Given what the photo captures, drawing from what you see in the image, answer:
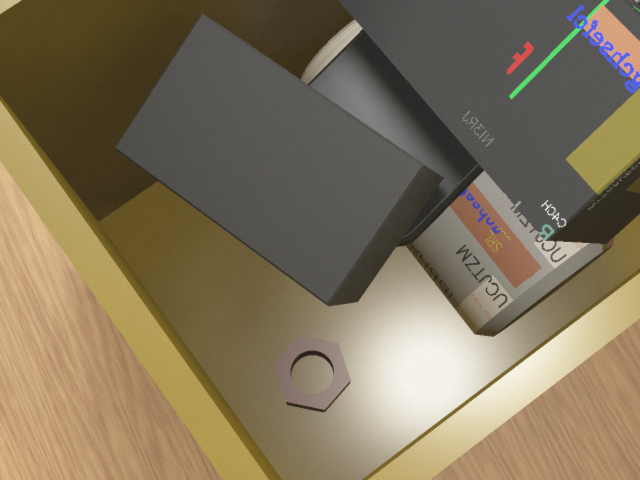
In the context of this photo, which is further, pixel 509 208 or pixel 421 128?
pixel 509 208

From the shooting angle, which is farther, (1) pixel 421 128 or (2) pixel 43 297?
(2) pixel 43 297

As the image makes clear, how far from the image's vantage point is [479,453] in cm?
51.7

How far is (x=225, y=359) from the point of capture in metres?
0.524

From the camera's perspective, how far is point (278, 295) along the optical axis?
53.2cm

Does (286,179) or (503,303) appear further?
(503,303)

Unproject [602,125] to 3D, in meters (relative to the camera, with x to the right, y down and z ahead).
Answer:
(0.090, -0.037, 0.345)

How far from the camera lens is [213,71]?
365 mm

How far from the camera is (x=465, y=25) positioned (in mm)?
370

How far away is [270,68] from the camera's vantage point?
360 mm

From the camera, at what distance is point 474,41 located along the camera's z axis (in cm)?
36.8

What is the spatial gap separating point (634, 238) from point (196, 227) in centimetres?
22.0

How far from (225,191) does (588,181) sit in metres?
0.120

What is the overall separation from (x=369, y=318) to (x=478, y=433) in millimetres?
229

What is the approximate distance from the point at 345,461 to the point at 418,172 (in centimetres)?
20.9

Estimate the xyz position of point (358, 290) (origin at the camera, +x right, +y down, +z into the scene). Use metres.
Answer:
(0.014, 0.018, 0.385)

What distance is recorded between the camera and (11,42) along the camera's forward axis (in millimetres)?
350
